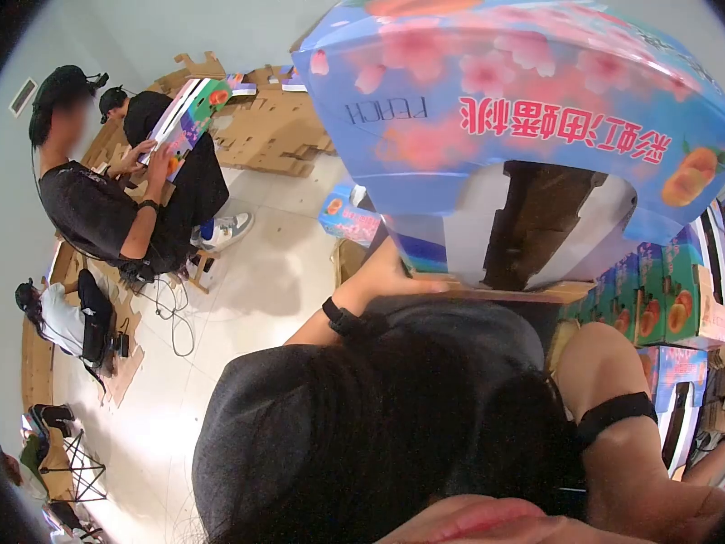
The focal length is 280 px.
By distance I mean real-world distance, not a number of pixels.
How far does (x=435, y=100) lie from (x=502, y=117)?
30mm

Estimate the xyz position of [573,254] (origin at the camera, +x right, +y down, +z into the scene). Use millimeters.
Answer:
(196, -16, 204)

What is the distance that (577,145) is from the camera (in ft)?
0.297

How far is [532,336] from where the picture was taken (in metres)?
0.392

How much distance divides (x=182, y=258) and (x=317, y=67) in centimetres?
100.9

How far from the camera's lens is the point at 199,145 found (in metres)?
0.809

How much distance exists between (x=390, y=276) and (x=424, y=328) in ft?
0.317

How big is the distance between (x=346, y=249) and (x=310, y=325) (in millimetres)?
195

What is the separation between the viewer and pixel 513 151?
110mm

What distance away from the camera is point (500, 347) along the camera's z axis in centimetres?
38.2

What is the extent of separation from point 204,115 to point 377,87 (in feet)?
3.260

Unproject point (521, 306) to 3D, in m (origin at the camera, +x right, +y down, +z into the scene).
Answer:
(0.272, 0.060, 0.420)

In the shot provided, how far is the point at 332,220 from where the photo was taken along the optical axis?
79.2cm

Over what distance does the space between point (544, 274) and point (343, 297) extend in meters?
0.270

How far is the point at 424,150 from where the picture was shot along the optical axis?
127 mm

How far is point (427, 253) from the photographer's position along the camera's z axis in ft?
0.902

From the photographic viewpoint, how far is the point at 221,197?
1.061 m

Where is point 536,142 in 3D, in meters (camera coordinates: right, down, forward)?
(0.080, -0.060, 0.100)
